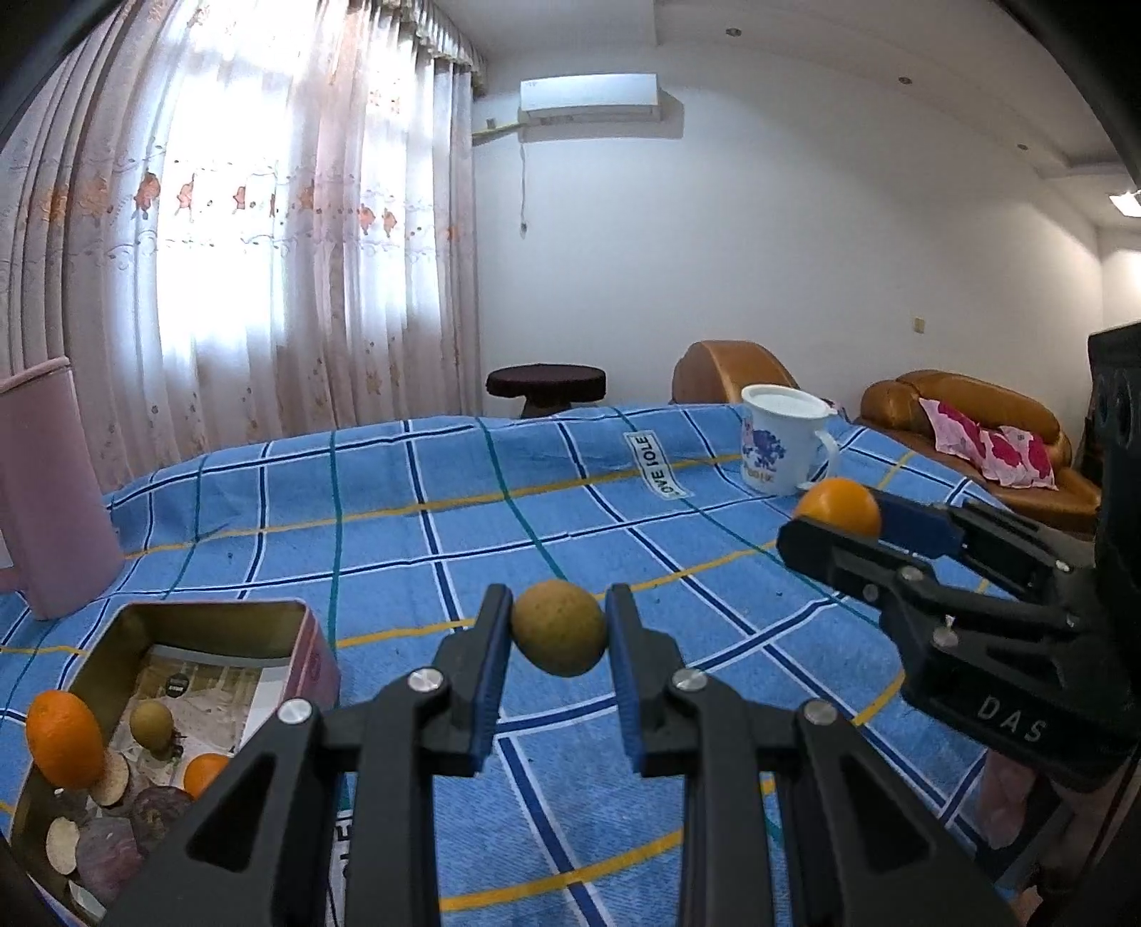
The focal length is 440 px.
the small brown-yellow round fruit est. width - 0.9 inches
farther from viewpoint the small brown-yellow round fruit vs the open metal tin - The open metal tin
